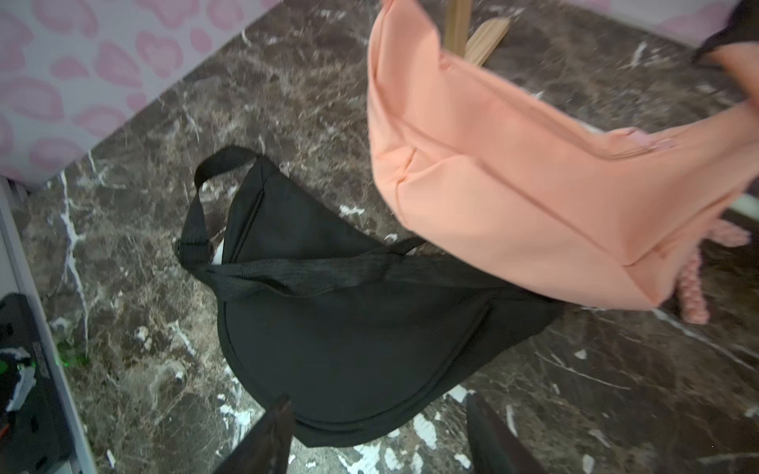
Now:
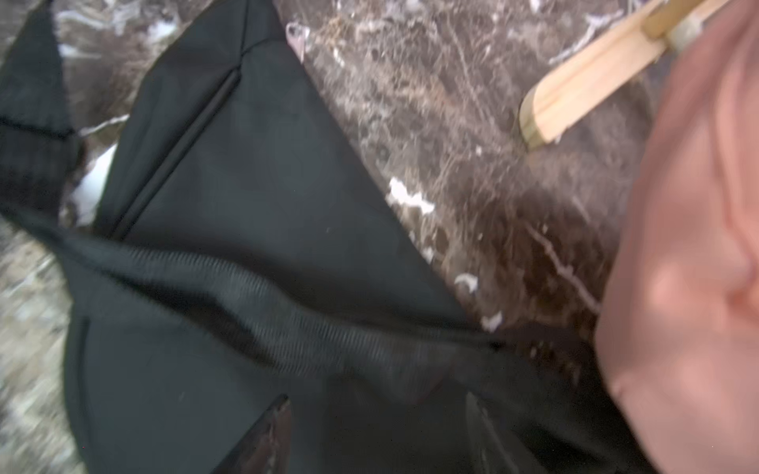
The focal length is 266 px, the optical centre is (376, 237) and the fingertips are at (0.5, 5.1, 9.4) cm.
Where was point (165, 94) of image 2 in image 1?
[238, 210]
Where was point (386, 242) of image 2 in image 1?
[341, 233]
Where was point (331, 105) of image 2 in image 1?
[305, 187]
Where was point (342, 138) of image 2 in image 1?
[311, 198]
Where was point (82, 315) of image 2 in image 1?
[222, 300]
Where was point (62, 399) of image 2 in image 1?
[220, 350]
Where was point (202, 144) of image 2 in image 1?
[255, 223]
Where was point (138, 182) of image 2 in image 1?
[234, 246]
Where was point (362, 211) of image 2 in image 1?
[326, 223]
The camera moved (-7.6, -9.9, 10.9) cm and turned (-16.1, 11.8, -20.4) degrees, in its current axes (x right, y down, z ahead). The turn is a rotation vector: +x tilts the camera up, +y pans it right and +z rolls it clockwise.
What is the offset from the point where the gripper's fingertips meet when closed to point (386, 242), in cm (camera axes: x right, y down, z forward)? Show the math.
Match in image 1: (341, 233)
Lens distortion: small
Corrected for the turn = (341, 233) rotated by (16.1, -11.8, 20.4) degrees = (298, 131)
Shift in y = 131 − 242 = -111 px
Pixels from centre = 131 − 237 = -106 px
Depth = (focal length × move down − pixels from centre × move ahead) / shift = (266 × (-9.9) − (-106) × 10.9) / (-111) = (-2633.4 − (-1155.4)) / (-111) = -1478 / (-111) = 13.3 cm
Right of the camera = (x − centre x) × depth / focal length = (386 − 376) × 13.3 / 266 = 0.5 cm
Down from the camera = (y − centre y) × depth / focal length = (242 − 237) × 13.3 / 266 = 0.2 cm
From the fingertips = (right, down, depth) − fingertips = (0.5, 0.2, 13.3) − (0.5, 5.1, 9.4) = (0.0, -4.9, 3.9) cm
Would the fingertips close on that exact spot? no
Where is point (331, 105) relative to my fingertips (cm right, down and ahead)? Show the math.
Match in image 1: (305, 187)
Lens distortion: small
Corrected for the turn = (305, 187) rotated by (16.1, -11.8, 20.4) degrees = (272, 58)
Shift in x = 272 − 331 = -59 px
Pixels from centre = 272 − 376 = -104 px
Depth = (focal length × move right − pixels from centre × move ahead) / shift = (266 × (-7.6) − (-104) × 10.9) / (-59) = (-2021.6 − (-1133.6)) / (-59) = -888 / (-59) = 15.1 cm
Right of the camera ≈ -2.6 cm
Down from the camera ≈ -7.0 cm
From the fingertips = (right, down, depth) − fingertips = (-2.6, -7.0, 15.1) − (0.5, 5.1, 9.4) = (-3.1, -12.1, 5.7) cm
Would the fingertips close on that exact spot? no
